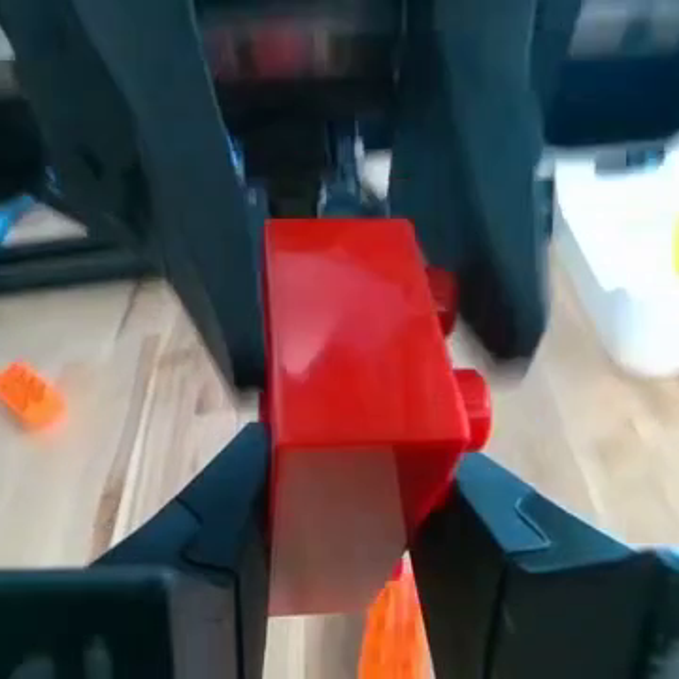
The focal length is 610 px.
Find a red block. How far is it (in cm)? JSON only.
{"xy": [366, 412], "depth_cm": 7.2}
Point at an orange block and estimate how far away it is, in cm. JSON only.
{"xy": [23, 389], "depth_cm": 49.9}
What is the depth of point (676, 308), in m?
0.391
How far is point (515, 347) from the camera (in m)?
0.089
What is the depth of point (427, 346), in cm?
7.8
